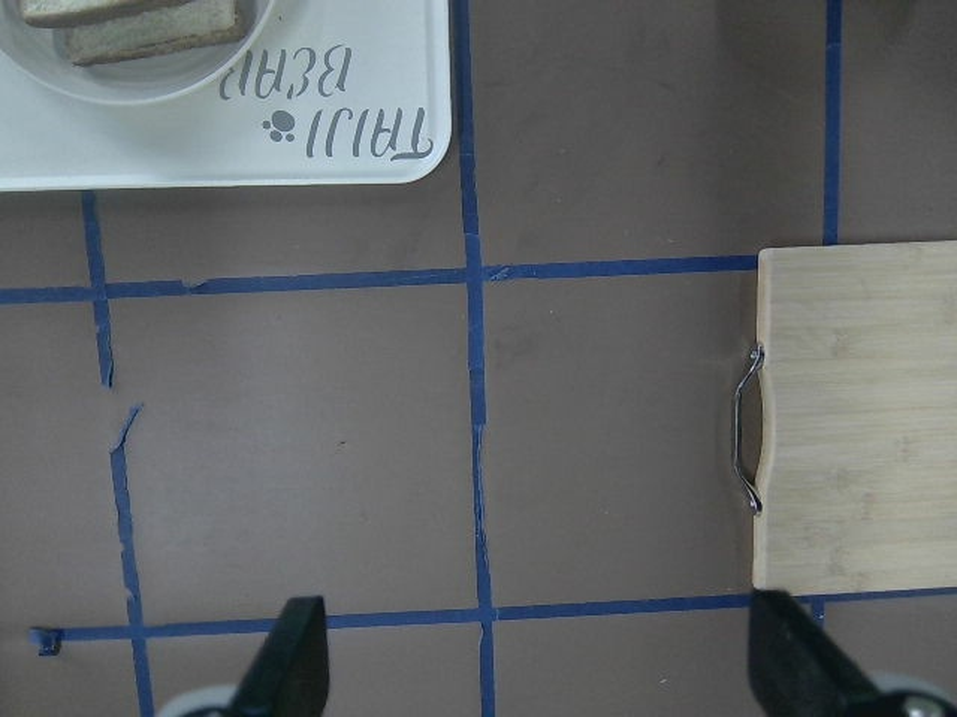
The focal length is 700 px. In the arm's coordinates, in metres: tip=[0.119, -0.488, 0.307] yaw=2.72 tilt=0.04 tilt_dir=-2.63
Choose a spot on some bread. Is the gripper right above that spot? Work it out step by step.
Bread: at (171, 36)
Spot straight below the gripper: (489, 409)
Gap right in the picture ≈ -0.184 m
Gap up in the picture ≈ 0.235 m
Picture right, in the arm's axes = (cos(yaw), sin(yaw)) = (cos(2.72), sin(2.72)) = (-0.912, 0.409)
Picture up, in the arm's axes = (-sin(yaw), cos(yaw)) = (-0.409, -0.912)
Move = gap right × picture right + gap up × picture up = -0.184 × (-0.912, 0.409) + 0.235 × (-0.409, -0.912) = (0.072, -0.290) m
Goal = tip + move = (0.119, -0.488) + (0.072, -0.290) = (0.191, -0.778) m
Length of the move = √(0.072² + (-0.290)²) = 0.299 m
Lined up (within 0.02 m)? 0.299 ≥ 0.02, so no
